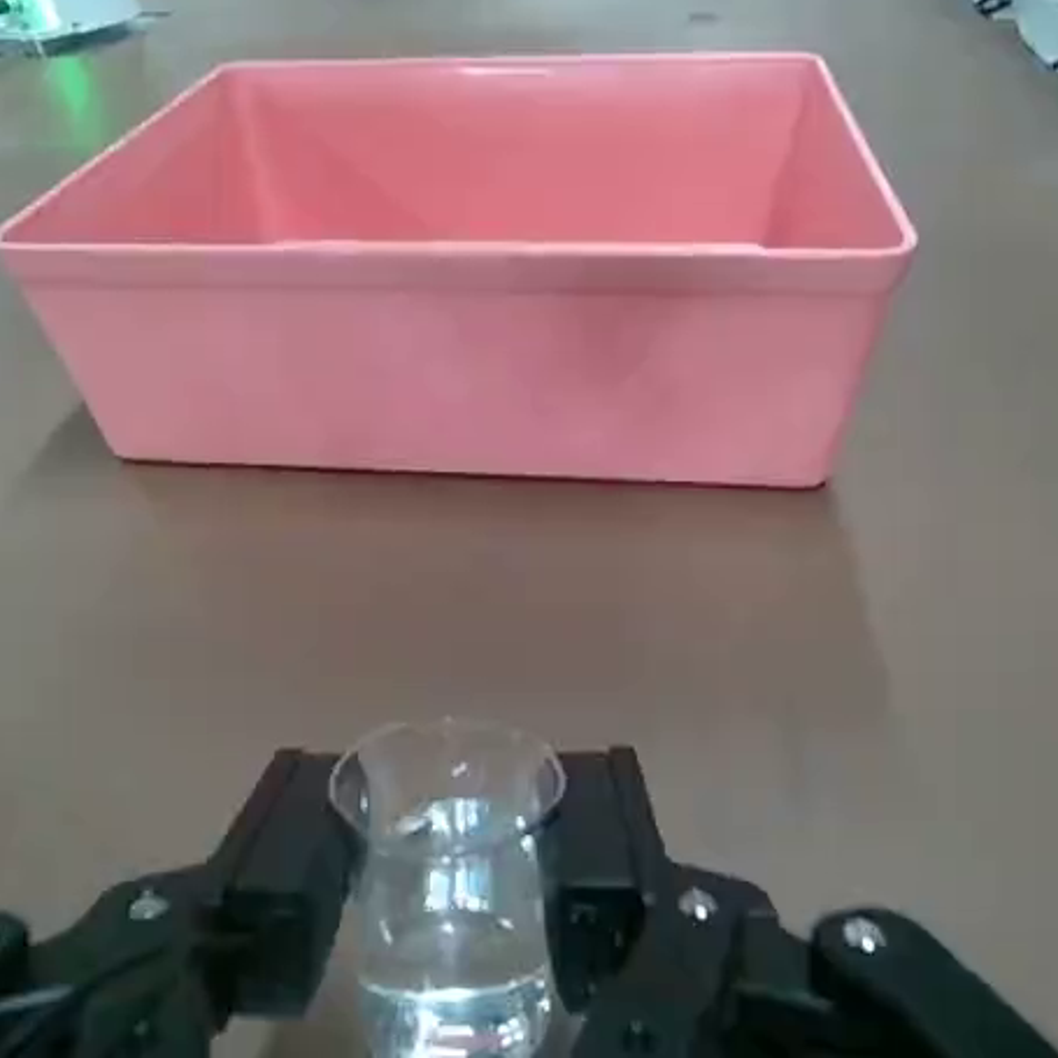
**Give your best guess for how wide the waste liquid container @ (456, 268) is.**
Somewhere near 30.4 centimetres.

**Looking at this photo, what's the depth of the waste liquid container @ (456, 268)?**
29.6 centimetres, roughly.

